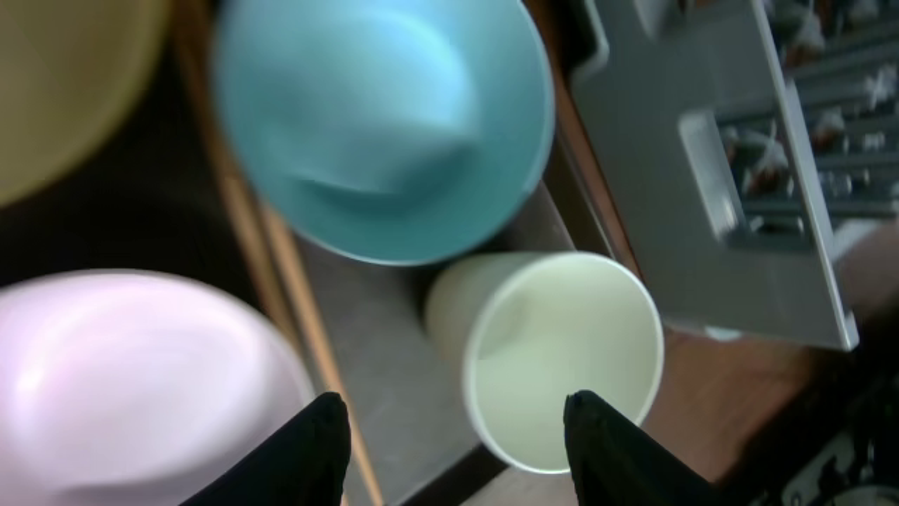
For alignment with the light blue bowl near (385, 93), the direction of travel is left.
Ignoring sideways offset, the light blue bowl near (385, 93) is ahead of the fingertips along the tool axis by 14 centimeters.
